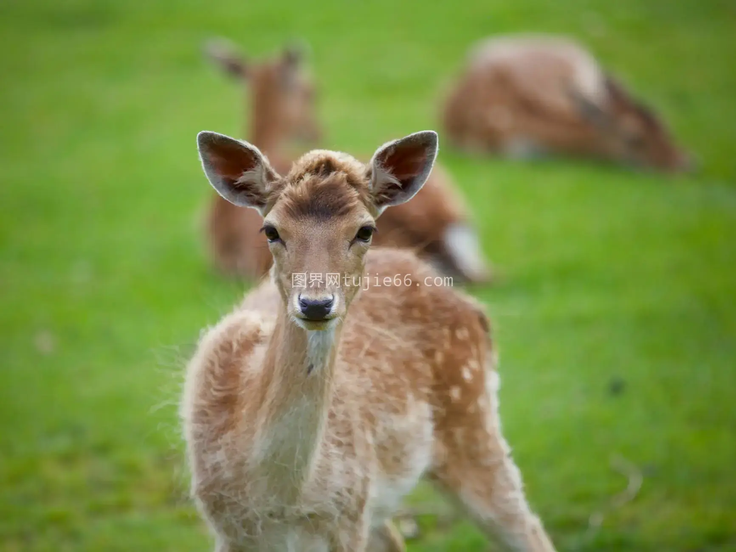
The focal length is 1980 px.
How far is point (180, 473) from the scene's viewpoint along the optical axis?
470 inches

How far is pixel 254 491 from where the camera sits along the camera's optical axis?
301 inches

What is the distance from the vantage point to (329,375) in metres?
7.46

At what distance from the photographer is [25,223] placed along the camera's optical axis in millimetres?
20984

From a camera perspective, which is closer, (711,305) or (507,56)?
(711,305)

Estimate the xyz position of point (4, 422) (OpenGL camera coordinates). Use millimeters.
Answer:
(-2492, -1004, -13586)

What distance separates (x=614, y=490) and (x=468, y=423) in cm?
299

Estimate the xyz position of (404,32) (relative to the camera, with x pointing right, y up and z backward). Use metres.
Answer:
(0.62, 4.08, -33.12)

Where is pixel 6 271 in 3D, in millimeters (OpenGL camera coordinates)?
(-3409, 42, -18672)

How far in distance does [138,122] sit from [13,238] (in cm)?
759

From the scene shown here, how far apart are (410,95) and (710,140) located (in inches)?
217

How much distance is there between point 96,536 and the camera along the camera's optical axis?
11.3m

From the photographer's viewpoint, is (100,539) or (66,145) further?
(66,145)

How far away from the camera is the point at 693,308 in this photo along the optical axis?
16.4 meters

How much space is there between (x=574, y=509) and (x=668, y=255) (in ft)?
24.8

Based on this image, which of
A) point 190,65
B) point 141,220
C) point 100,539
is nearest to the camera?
point 100,539

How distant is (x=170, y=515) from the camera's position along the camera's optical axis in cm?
1163

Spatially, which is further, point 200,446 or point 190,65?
point 190,65

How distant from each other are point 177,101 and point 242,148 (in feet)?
71.5

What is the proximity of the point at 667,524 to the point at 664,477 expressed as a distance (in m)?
0.96

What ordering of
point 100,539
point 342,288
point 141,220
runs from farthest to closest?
point 141,220, point 100,539, point 342,288

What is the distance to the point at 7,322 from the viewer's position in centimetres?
1655

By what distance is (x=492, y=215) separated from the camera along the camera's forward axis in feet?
69.7
